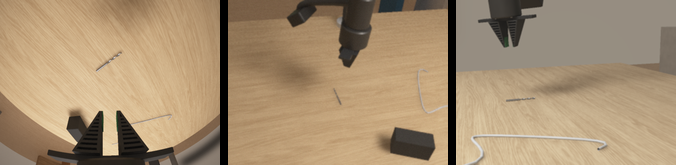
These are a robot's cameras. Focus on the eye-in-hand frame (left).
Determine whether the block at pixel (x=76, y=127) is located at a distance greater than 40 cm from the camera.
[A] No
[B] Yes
A
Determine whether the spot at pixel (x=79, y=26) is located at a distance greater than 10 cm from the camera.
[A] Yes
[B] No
A
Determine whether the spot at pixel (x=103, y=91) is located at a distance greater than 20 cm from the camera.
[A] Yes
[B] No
A
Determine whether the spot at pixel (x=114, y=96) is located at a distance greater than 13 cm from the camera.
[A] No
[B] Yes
B
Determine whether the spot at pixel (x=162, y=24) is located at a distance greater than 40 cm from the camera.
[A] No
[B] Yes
A
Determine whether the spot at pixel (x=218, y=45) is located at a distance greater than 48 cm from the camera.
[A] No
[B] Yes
A
